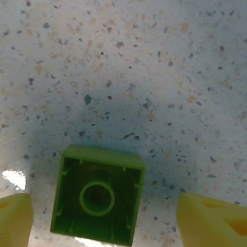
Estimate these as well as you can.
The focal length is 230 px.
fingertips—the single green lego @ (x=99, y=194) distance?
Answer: The single green lego @ (x=99, y=194) lies roughly 0.8 cm from the fingertips.
